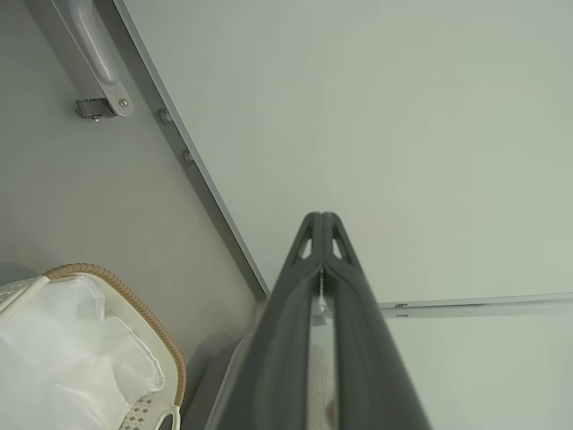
For the surface at <399, 101> and the surface at <425, 194>, whose distance to the camera is larger?
1. the surface at <399, 101> 2. the surface at <425, 194>

2

For this image, determine the depth of the surface at <8, 106>.
1. 42.9 cm 2. 10.8 cm 3. 5.4 cm 4. 21.6 cm

1

Please report the distance between the lens and the surface at <79, 97>.
1. 92.3 cm 2. 52.8 cm

2

Camera-wise, the surface at <154, 71> or the surface at <409, 332>, which is closer?
1. the surface at <409, 332> 2. the surface at <154, 71>

2

What's the distance to the surface at <159, 222> from the camera position?
1. 66.0 cm 2. 30.3 cm

1

The surface at <409, 332> and the surface at <425, 194>: distance?
1. 50.1 cm 2. 177.7 cm 3. 94.3 cm

1

